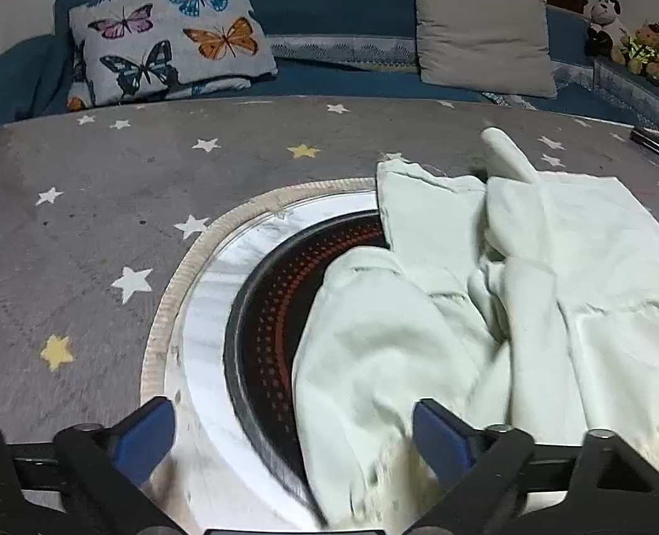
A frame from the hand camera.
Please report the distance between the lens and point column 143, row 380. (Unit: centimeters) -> The camera is 20 cm from point column 143, row 380.
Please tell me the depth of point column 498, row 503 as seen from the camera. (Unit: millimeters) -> The camera is 70 mm from point column 498, row 503.
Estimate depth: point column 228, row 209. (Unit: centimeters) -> About 31 cm from the camera.
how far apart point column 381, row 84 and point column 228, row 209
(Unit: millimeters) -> My estimate is 1379 mm.
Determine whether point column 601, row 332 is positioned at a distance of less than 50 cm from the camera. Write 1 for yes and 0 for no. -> 1
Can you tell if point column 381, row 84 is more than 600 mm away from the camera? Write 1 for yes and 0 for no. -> 1
